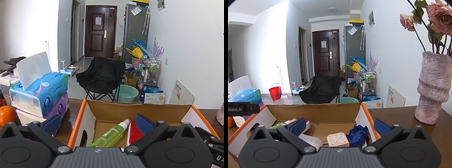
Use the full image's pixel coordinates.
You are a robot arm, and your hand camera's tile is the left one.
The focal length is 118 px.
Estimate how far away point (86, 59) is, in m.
4.223
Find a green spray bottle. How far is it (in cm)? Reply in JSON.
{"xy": [111, 134], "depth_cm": 23.7}
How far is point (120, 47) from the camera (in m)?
4.084
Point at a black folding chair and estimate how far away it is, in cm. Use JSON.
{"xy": [100, 77], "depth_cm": 155.2}
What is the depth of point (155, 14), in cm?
181.8
